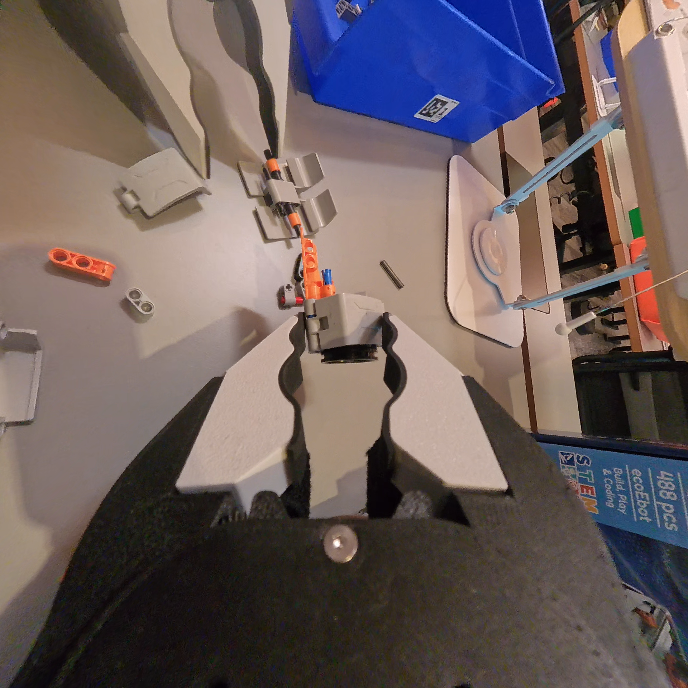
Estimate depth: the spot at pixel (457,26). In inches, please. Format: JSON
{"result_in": 8.0}
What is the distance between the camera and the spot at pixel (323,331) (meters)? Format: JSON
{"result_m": 0.135}
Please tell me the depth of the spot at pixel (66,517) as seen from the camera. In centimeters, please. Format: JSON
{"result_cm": 12.8}
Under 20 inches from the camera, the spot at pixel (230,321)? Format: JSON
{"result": true}
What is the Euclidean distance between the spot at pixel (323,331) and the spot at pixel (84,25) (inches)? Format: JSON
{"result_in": 8.5}
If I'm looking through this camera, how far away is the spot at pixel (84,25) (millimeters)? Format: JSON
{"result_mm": 158}
